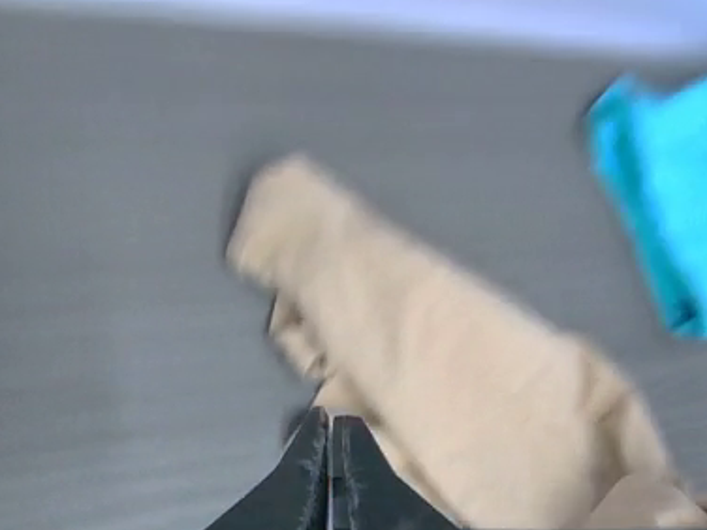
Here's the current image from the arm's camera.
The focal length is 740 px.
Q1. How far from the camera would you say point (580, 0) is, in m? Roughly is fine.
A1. 0.59

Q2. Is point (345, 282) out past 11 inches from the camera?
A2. Yes.

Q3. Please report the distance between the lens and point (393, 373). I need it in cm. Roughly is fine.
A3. 48

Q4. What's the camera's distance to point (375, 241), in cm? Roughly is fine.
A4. 50

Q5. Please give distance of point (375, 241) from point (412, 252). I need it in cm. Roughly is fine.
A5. 3

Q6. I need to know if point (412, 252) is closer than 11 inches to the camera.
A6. No.

